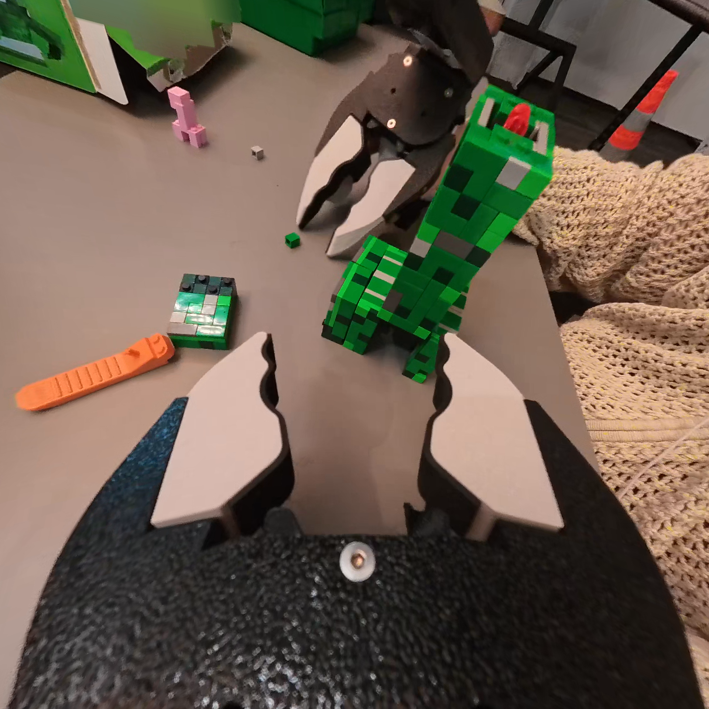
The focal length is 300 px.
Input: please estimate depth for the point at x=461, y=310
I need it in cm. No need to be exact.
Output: 20
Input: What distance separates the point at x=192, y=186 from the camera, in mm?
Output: 268
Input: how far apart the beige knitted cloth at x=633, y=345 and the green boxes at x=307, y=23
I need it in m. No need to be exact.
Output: 0.60
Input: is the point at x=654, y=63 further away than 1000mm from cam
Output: yep
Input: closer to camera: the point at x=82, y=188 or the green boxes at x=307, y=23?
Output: point at x=82, y=188
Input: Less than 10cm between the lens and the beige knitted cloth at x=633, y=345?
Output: nope
